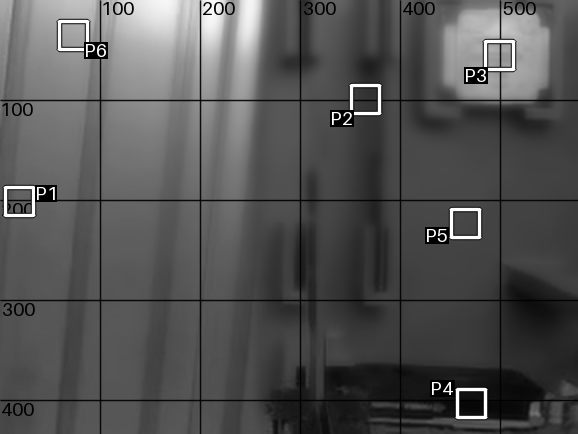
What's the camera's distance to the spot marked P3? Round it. Maybe 14 inches.
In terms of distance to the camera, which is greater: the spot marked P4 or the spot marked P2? Farther: the spot marked P2
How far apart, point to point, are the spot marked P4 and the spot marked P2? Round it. I'd say 6 inches.
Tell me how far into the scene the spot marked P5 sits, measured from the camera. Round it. Depth: 15 inches.
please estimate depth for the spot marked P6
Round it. Close to 14 inches.
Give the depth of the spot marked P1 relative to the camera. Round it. It's about 15 inches away.
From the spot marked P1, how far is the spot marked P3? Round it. It's about 9 inches.
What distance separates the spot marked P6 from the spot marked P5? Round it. approx 8 inches
